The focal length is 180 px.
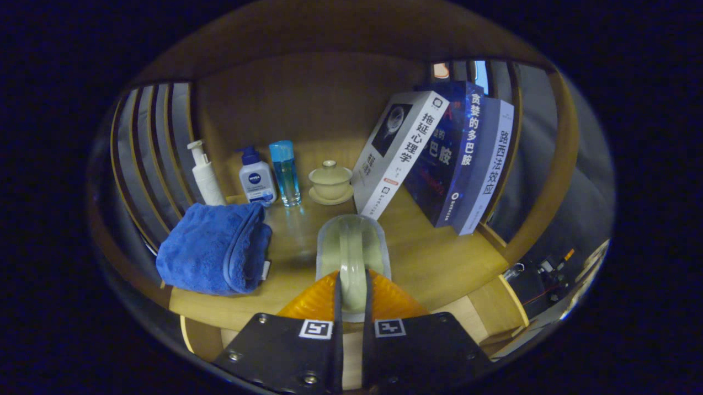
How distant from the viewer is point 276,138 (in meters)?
0.33

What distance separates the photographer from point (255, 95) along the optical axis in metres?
0.26

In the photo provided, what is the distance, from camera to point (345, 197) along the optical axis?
13.03 inches

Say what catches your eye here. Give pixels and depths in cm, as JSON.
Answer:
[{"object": "lidded tea bowl", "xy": [330, 182], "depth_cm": 29.9}, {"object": "wooden table", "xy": [433, 263], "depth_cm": 21.0}, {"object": "pale green ceramic cup", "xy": [353, 249], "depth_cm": 14.6}, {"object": "folded blue towel", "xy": [216, 249], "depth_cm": 15.1}]

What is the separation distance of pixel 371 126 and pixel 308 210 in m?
0.24

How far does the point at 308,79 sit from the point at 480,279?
1.557 ft

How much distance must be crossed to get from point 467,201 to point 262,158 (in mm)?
389

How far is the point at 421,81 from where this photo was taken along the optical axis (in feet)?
1.02

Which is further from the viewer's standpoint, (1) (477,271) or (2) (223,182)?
(2) (223,182)

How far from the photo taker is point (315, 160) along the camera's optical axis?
0.38 m

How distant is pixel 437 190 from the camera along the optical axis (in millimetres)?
268

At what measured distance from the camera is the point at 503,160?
0.591ft

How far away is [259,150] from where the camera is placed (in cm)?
32.8

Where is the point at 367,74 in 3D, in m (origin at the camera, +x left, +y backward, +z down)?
(-0.031, -0.286, -0.289)

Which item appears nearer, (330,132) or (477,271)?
(477,271)

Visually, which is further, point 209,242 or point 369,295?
point 209,242

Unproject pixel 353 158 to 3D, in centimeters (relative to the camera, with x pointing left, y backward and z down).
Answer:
(-0.4, -39.3, -10.1)

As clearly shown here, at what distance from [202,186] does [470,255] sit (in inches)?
18.30
